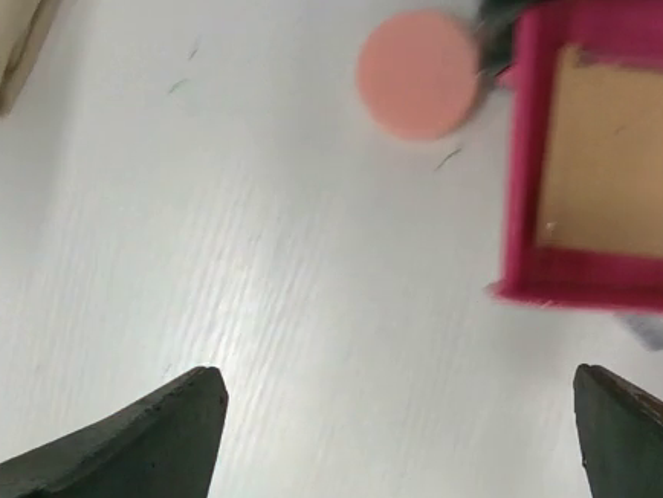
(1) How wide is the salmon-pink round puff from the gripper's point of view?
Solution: ~5.3 cm.
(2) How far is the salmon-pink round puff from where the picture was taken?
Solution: ~28.9 cm.
